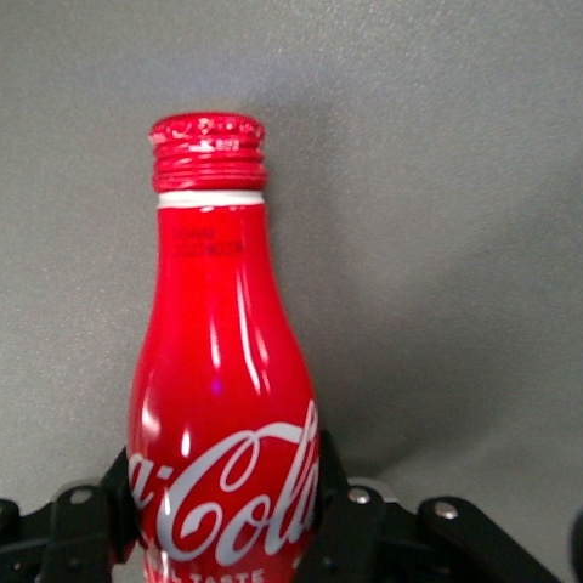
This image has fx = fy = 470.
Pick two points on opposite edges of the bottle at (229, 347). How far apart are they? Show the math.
True span ≈ 3.8 cm
Edge pixels: (142, 347), (298, 347)
Span in the image = 298 - 142 = 156 px
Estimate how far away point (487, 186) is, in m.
0.128
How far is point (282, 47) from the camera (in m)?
0.131
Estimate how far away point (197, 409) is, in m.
0.104
